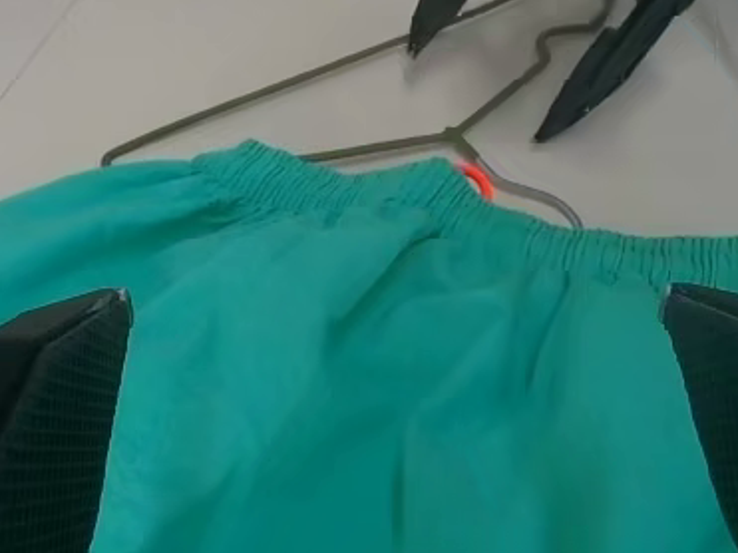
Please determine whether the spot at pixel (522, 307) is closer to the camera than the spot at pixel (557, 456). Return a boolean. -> false
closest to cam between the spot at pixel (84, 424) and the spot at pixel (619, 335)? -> spot at pixel (84, 424)
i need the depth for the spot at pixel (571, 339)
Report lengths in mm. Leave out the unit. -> 245
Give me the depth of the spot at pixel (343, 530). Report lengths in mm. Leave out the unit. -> 212
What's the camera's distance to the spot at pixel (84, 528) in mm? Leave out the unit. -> 87
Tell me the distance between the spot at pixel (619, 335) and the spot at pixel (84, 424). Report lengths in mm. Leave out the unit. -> 191
